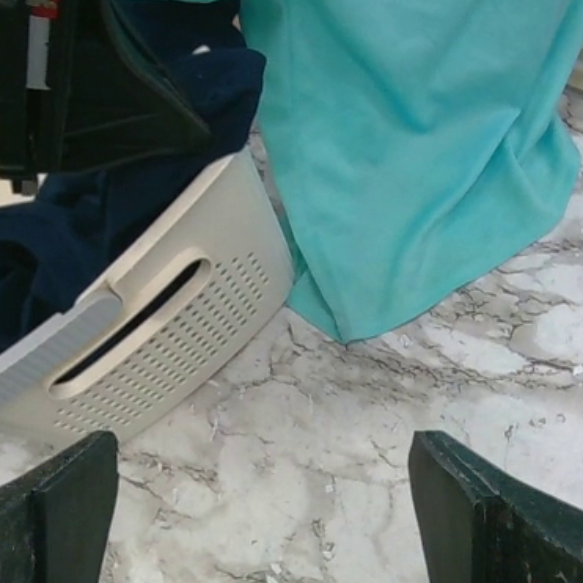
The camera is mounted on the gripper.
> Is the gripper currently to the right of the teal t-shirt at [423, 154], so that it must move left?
Nope.
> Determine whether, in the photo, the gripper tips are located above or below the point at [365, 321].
Below.
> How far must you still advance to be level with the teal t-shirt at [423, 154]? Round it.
35 centimeters.
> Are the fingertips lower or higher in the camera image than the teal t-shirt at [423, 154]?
Lower.
